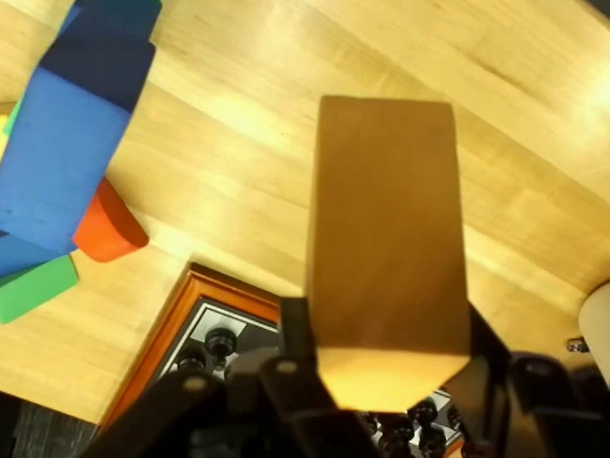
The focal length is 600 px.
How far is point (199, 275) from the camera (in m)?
0.536
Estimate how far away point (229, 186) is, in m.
0.495
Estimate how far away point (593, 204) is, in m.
0.513
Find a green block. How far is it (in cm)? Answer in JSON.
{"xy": [16, 293], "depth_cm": 50.7}
